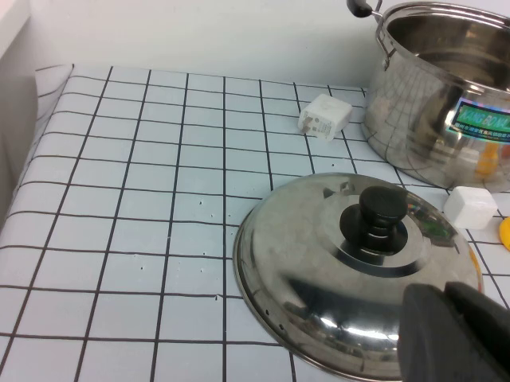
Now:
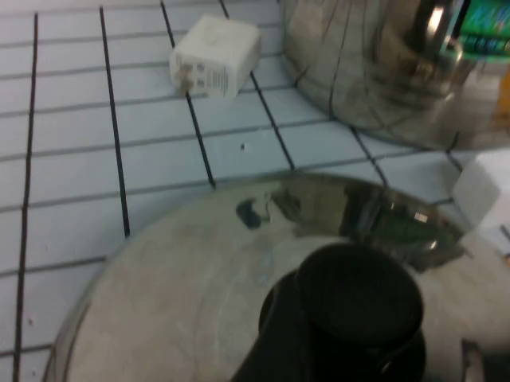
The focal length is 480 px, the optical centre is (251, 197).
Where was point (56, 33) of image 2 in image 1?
[235, 90]
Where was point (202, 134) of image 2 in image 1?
[311, 155]
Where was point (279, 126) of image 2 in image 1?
[354, 159]
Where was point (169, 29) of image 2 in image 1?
[297, 98]
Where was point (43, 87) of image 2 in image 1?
[229, 116]
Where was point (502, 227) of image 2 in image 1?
[466, 229]
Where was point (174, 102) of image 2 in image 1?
[297, 136]
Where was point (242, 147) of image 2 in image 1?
[333, 165]
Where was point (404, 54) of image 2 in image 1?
[430, 132]
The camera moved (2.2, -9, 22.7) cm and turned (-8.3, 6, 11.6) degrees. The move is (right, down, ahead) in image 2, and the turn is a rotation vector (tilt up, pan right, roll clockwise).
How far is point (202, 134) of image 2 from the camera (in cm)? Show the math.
Match in image 1: (311, 155)
Lens distortion: small
Without the rotation = (311, 155) rotated by (8.3, -6, -11.6) degrees = (245, 78)
Parallax in y = 78 - 134 = -56 px
Pixels from centre = 78 - 197 = -119 px
Depth = (focal length × move down - pixels from centre × move ahead) / parallax = (480 × (-9) - (-119) × 22.7) / (-56) = (-4320 - (-2701.3)) / (-56) = -1618.7 / (-56) = 28.9 cm
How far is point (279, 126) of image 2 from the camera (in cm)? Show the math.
Match in image 1: (354, 159)
Lens distortion: small
Without the rotation = (354, 159) rotated by (8.3, -6, -11.6) degrees = (288, 74)
Parallax in y = 74 - 126 = -52 px
Pixels from centre = 74 - 197 = -123 px
Depth = (focal length × move down - pixels from centre × move ahead) / parallax = (480 × (-9) - (-123) × 22.7) / (-52) = (-4320 - (-2792.1)) / (-52) = -1527.9 / (-52) = 29.4 cm
